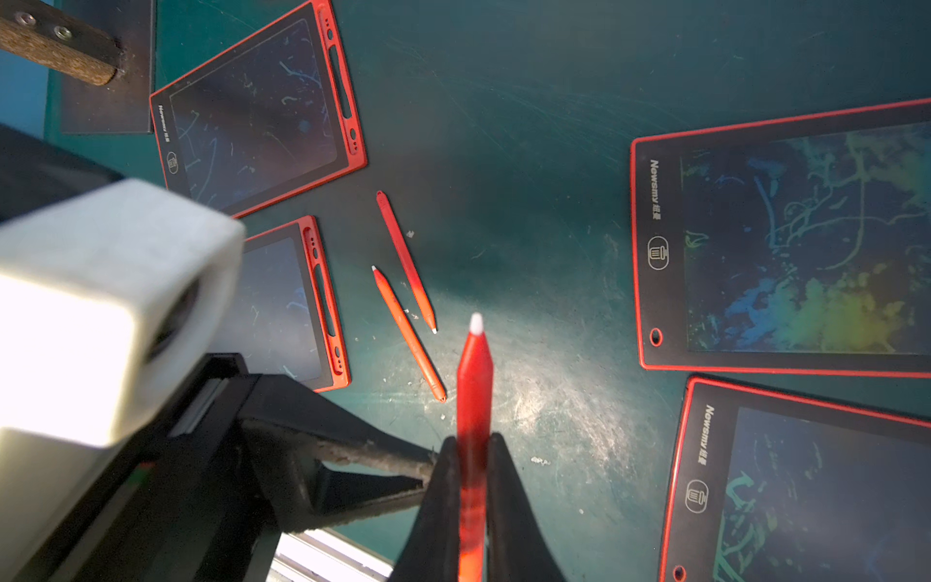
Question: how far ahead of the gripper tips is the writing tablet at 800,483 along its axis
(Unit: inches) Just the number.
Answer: 2.6

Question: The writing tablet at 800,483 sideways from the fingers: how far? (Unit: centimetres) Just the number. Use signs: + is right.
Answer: 20.6

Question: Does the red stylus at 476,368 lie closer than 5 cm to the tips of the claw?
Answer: yes

